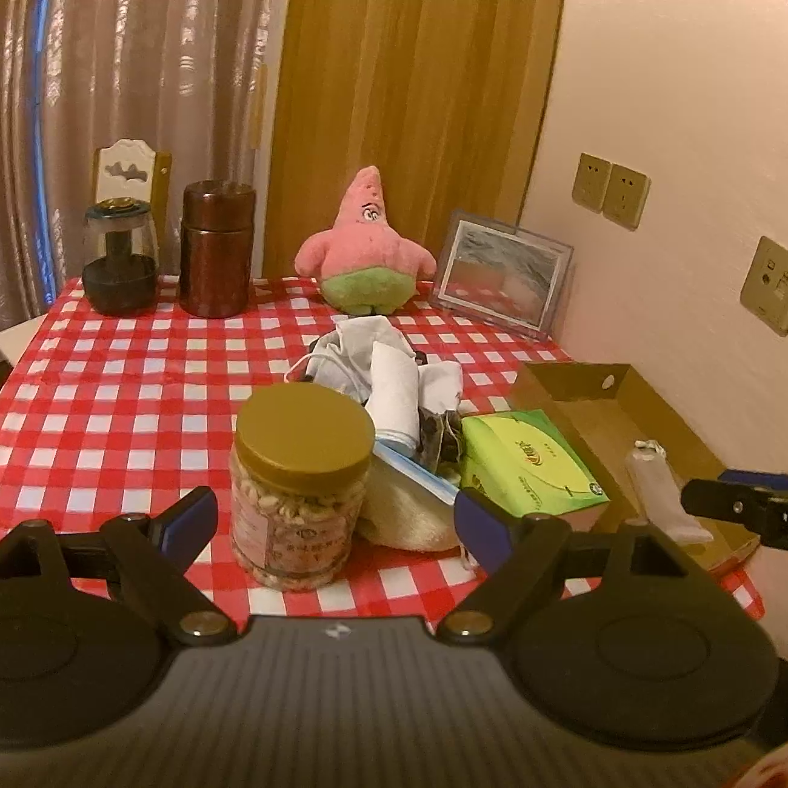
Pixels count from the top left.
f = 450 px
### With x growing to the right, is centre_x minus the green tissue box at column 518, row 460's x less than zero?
yes

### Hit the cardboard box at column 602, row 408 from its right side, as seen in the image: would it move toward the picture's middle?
yes

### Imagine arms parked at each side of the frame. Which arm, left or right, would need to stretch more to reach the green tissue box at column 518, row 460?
left

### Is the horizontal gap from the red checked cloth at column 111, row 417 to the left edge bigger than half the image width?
no

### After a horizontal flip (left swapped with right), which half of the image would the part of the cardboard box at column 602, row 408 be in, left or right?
left

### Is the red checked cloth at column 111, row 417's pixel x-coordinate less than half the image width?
yes

